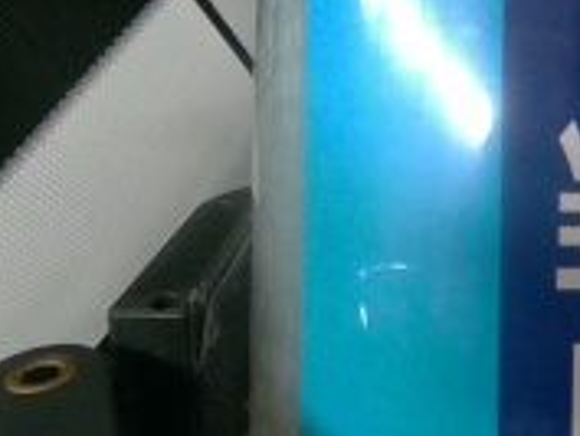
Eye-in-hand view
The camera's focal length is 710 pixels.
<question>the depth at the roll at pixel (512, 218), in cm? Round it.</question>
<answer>Maybe 6 cm.</answer>
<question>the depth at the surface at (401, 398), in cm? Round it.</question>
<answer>Maybe 6 cm.</answer>
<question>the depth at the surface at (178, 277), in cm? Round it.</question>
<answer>Maybe 8 cm.</answer>
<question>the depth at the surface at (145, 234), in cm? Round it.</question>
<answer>Maybe 42 cm.</answer>
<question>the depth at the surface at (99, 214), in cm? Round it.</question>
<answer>Maybe 44 cm.</answer>
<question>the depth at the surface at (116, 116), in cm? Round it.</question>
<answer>Maybe 48 cm.</answer>
